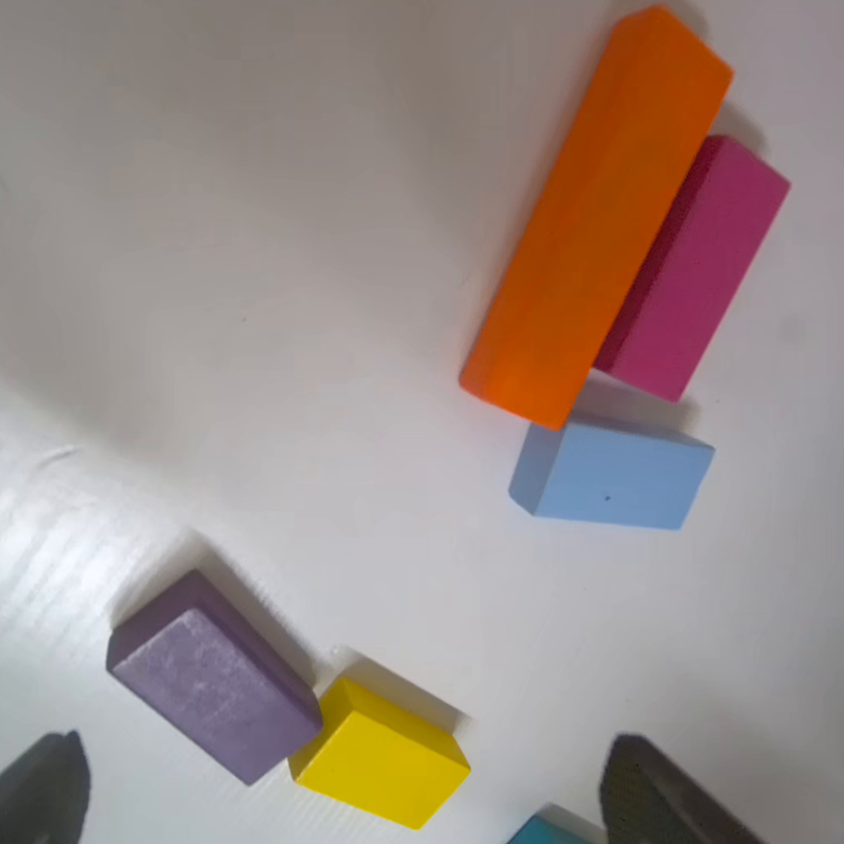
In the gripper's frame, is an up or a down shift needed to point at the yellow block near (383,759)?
For pointing at the yellow block near (383,759), the required vertical shift in gripper coordinates is down.
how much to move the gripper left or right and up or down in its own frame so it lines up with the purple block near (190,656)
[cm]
You'd move 4.0 centimetres to the left and 2.2 centimetres down.
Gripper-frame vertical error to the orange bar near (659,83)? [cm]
The gripper's vertical error to the orange bar near (659,83), expressed in its own frame, is 10.1 centimetres up.
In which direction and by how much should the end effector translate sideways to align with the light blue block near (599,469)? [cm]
It's 7.4 centimetres to the right.
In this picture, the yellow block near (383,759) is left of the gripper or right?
For the yellow block near (383,759), it's right.
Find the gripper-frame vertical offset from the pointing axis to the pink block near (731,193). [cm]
The TCP, moving up or down in the gripper's frame to center on the pink block near (731,193), needs to go 7.9 centimetres up.
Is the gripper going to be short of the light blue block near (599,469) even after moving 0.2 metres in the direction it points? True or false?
false
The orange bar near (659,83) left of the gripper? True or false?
false
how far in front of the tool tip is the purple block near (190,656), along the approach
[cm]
The purple block near (190,656) is 4.4 centimetres ahead.
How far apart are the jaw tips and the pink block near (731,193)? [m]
Something like 0.157 metres.
